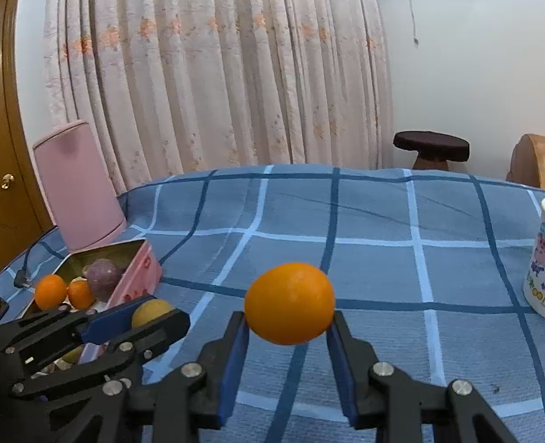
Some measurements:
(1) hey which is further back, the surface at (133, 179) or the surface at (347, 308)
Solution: The surface at (133, 179).
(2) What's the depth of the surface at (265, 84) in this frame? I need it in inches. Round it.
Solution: 51 in.
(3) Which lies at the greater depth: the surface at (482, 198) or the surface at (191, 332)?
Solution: The surface at (482, 198).
